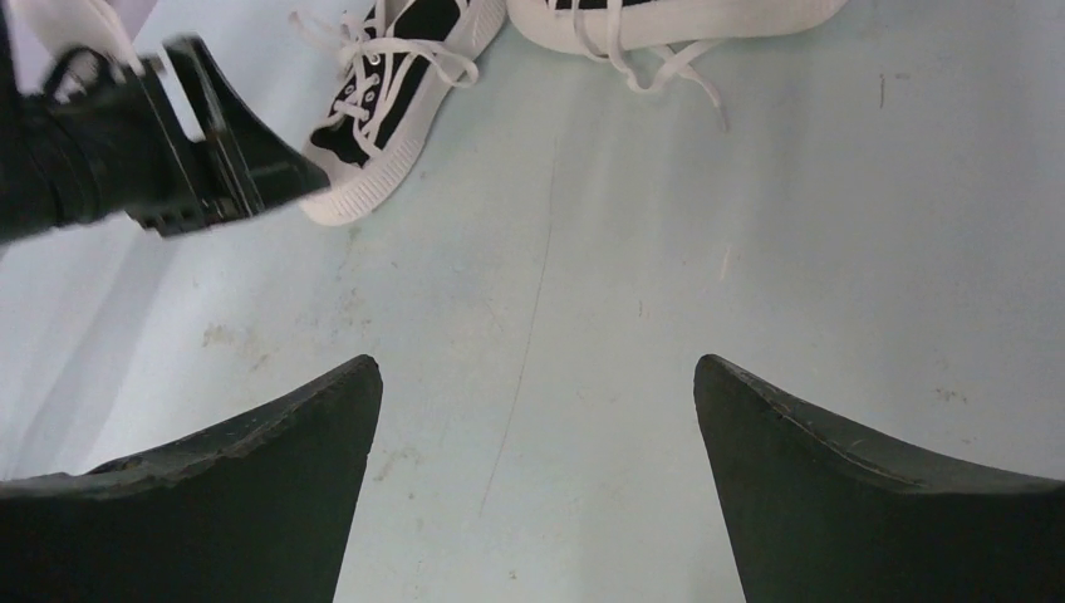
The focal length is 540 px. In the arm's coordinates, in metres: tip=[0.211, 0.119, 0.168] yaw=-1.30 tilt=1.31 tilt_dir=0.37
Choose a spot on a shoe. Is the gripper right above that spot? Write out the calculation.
Shoe: at (405, 55)
Going straight down, the gripper lands at: (648, 448)
Offset right in the picture ≈ -0.144 m
Offset up in the picture ≈ 0.284 m
Picture right, in the arm's axes = (cos(yaw), sin(yaw)) = (cos(-1.30), sin(-1.30)) = (0.267, -0.964)
Picture up, in the arm's axes = (-sin(yaw), cos(yaw)) = (0.964, 0.267)
Move = offset right × picture right + offset up × picture up = -0.144 × (0.267, -0.964) + 0.284 × (0.964, 0.267) = (0.235, 0.215) m
New position = tip + move = (0.211, 0.119) + (0.235, 0.215) = (0.446, 0.334) m
Distance to move = √(0.235² + 0.215²) = 0.319 m
Lined up (within 0.02 m)? 0.319 ≥ 0.02, so no
